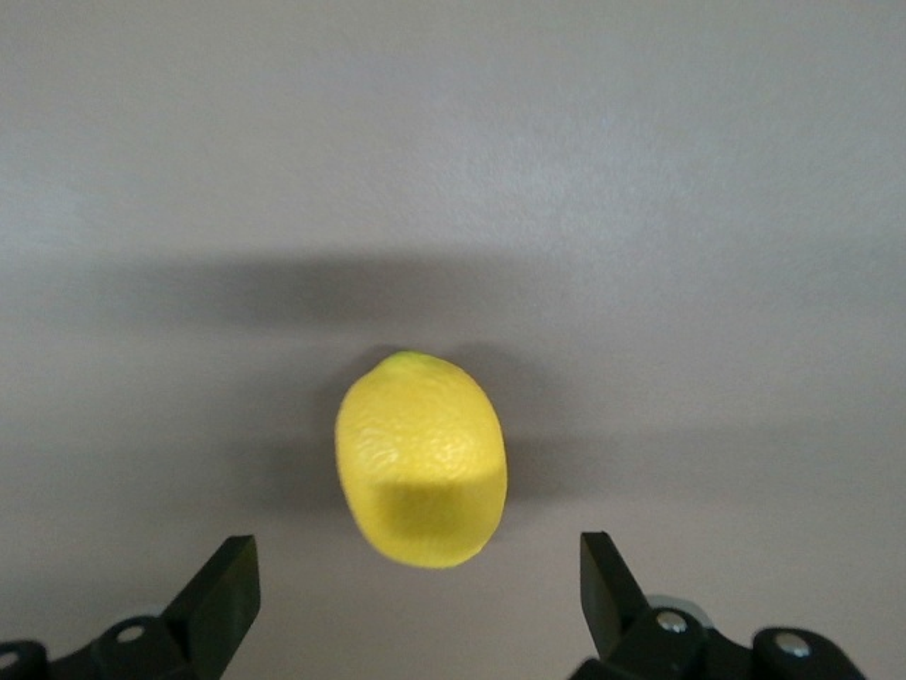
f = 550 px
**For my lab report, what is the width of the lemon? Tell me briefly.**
About 6.5 centimeters, judging by the image.

